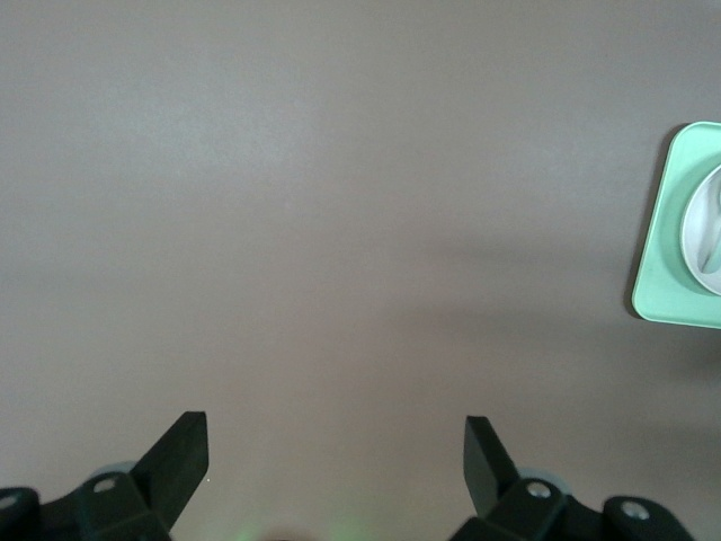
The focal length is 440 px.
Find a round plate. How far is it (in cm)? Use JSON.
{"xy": [696, 241], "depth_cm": 57.9}
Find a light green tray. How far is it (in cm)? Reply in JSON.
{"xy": [669, 295], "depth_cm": 60.0}
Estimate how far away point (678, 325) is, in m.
0.613
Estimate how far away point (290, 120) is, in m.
0.553
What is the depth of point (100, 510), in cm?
9.5
